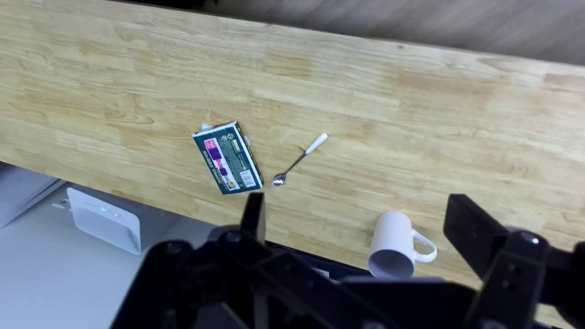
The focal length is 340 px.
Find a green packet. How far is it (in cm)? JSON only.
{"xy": [220, 142], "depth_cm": 71.9}
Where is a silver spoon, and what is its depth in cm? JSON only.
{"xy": [279, 178], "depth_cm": 74.2}
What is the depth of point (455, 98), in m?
0.56
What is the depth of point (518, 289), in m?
0.08
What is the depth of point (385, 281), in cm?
9.6
